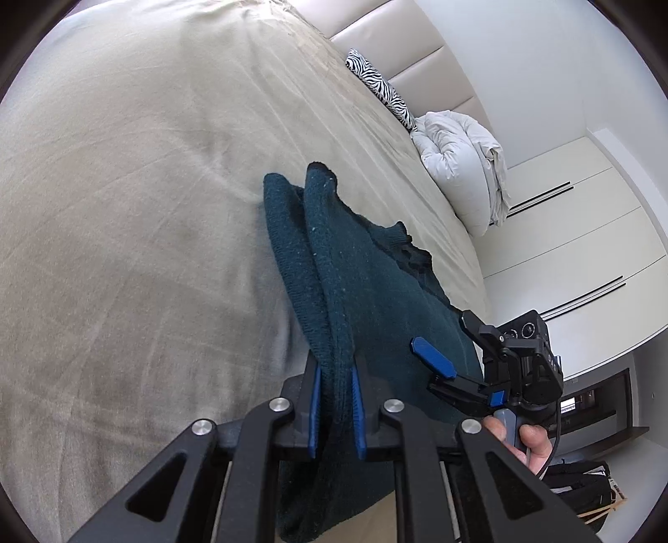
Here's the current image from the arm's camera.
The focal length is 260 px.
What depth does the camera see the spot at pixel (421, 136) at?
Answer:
1201 mm
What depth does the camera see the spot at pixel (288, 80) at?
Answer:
272 mm
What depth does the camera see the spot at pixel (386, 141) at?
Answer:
614 mm
